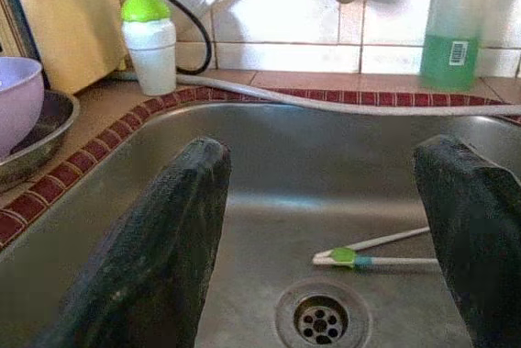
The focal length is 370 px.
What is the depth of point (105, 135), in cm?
33.8
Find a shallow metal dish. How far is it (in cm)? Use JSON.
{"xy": [60, 111], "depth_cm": 32.3}
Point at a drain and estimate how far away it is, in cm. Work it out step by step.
Position in the image: (321, 311)
Endpoints: (276, 314), (368, 314)
Span in the image = 368 − 276 = 92 px
True span ≈ 8.7 cm
Distance = focal length × true span / span in the image = 370 × 8.7 / 92 = 35.0 cm
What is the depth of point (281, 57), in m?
0.48
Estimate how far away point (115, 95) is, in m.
0.42
